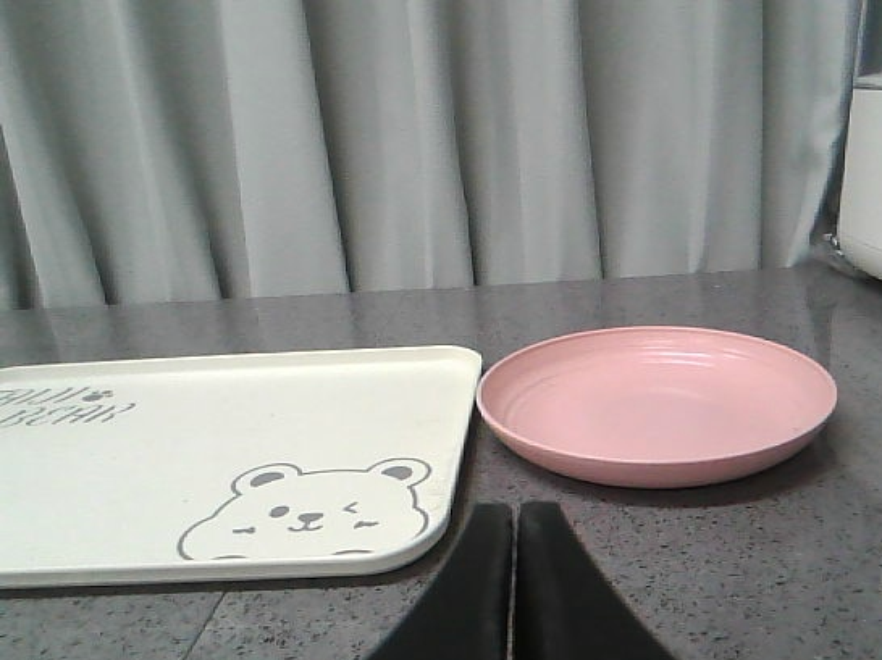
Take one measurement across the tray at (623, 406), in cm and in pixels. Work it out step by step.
Real span ≈ 18.6 cm
Edge pixels: (478, 406), (832, 406)
Span in the image = 832 - 478 = 354 px
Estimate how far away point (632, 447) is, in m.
0.429
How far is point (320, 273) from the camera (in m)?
0.808
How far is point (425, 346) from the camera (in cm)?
58.1
